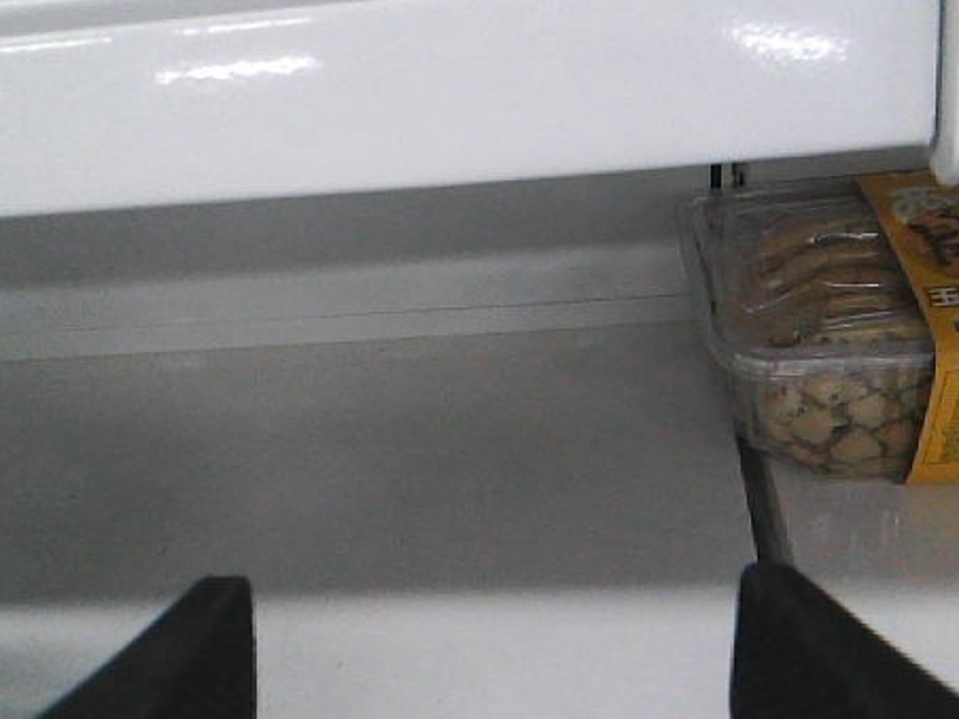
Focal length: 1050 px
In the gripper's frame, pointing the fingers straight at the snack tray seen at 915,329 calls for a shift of 17.1 cm to the right and 5.8 cm down.
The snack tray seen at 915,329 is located 34.6 cm from the end effector's fingertips.
